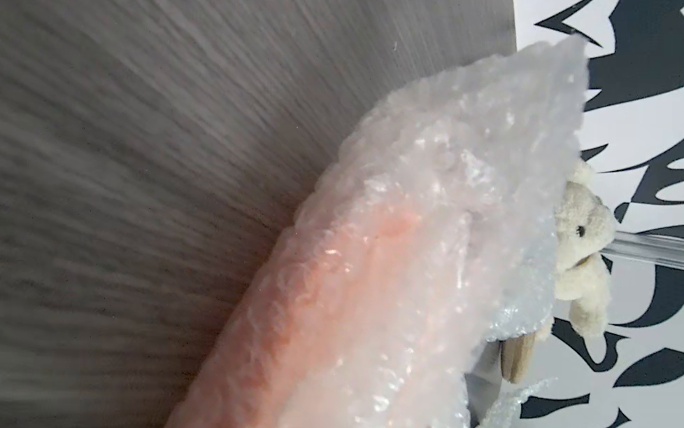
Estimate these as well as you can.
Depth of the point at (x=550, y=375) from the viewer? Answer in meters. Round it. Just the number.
0.99

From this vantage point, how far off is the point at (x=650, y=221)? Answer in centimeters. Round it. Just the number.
91

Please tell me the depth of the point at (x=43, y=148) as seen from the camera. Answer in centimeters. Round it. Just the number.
6

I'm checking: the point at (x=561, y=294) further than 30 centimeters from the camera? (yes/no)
Yes.

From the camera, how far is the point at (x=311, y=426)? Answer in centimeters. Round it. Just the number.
9

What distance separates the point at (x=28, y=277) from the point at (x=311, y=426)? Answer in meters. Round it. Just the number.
0.06

